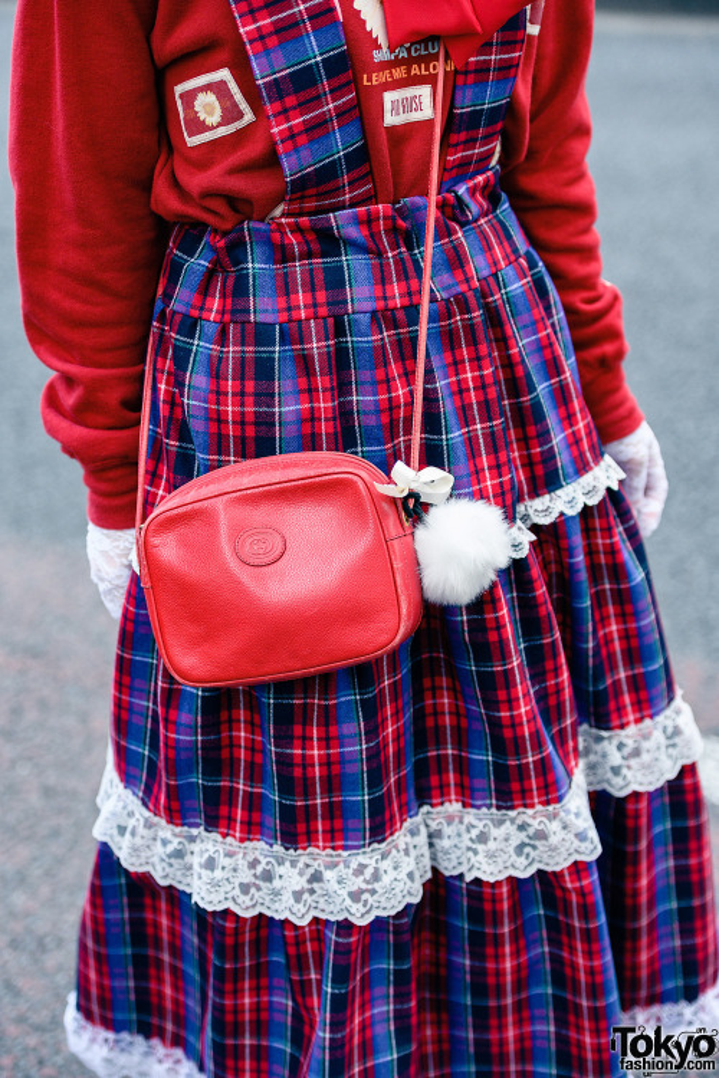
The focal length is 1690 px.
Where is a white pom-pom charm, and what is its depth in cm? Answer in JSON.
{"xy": [460, 549], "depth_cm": 128.5}
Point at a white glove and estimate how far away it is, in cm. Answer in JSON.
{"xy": [642, 476], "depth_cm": 158.8}
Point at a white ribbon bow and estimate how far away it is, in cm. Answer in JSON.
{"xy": [420, 483], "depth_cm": 130.0}
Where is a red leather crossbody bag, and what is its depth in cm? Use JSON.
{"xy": [284, 551], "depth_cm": 128.5}
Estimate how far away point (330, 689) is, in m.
1.38
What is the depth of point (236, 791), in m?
1.43
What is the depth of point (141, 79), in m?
1.31
